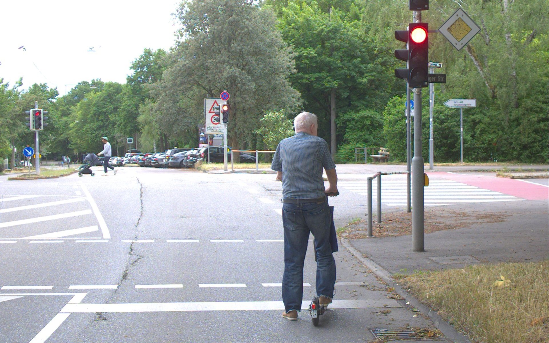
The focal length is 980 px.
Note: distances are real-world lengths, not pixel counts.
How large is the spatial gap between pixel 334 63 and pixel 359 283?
5125 cm

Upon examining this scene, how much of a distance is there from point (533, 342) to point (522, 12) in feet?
123

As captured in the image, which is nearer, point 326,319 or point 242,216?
point 326,319

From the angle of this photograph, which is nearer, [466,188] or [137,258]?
[137,258]

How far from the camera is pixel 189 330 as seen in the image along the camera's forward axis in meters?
8.27

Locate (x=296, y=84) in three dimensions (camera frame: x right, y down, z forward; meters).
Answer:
(1.31, -4.58, 54.15)

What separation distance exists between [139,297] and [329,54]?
52.9 m

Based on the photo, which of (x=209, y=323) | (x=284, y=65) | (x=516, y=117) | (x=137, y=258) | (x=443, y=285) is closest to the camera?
(x=209, y=323)

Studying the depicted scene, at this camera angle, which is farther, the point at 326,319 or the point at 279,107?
the point at 279,107

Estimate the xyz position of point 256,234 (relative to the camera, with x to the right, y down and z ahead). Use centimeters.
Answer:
(-28, 113, 1670)

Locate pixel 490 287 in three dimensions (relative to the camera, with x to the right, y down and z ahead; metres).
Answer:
(1.96, 1.07, 8.83)

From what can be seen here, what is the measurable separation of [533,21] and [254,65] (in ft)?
54.5

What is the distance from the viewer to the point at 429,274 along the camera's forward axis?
36.8ft

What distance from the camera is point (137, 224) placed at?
59.7 feet

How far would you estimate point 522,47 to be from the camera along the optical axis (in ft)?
143

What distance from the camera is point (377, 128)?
203 feet

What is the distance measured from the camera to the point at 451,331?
26.4 ft

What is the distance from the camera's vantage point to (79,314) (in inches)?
351

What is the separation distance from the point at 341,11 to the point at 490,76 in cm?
1881

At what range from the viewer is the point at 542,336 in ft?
22.6

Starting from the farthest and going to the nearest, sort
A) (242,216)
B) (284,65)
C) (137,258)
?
(284,65) → (242,216) → (137,258)

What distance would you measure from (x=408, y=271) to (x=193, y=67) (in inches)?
1668

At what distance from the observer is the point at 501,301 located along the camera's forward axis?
8.02 m
